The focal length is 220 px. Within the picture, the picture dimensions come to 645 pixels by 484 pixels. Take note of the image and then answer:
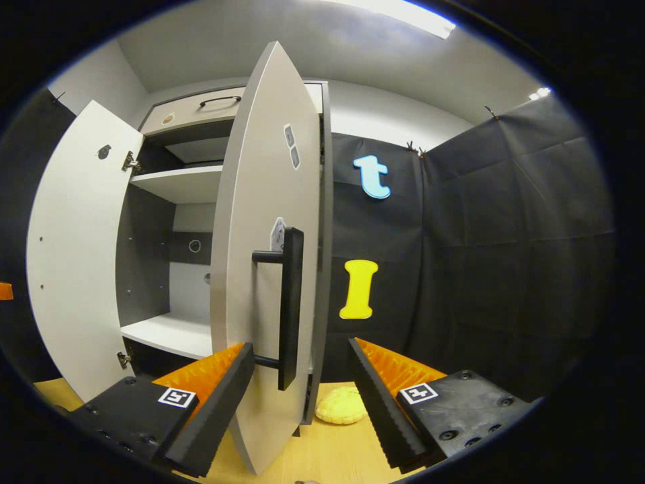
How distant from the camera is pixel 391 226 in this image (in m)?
1.023

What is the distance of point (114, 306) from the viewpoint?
30.3cm

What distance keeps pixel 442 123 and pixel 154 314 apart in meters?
2.372

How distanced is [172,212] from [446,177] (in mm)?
1234

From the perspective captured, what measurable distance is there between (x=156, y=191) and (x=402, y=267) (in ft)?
3.515

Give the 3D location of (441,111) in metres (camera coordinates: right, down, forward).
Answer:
(1.192, -1.401, 1.457)

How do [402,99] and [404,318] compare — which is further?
[402,99]

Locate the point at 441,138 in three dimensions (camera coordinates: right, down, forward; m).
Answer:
(1.019, -0.956, 1.389)

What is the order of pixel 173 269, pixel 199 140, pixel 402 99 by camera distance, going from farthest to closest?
pixel 402 99
pixel 173 269
pixel 199 140

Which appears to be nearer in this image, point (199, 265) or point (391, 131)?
point (199, 265)

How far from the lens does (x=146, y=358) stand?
0.382m

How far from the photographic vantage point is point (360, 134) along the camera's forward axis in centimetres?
117.6

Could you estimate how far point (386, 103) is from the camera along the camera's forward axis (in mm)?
1345

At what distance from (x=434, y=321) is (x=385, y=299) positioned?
0.293 m

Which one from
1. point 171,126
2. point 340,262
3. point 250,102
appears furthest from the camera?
point 340,262

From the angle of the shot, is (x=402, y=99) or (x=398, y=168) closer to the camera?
(x=398, y=168)

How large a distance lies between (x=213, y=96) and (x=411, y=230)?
1047 millimetres

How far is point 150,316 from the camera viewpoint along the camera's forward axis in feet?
1.488

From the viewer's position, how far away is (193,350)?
0.349m

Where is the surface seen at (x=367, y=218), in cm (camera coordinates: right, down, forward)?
(21.9, -12.5, 100.9)

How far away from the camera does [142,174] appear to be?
15.88 inches

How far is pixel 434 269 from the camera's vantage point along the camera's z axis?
3.138 ft

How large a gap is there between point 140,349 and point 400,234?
117.7 centimetres
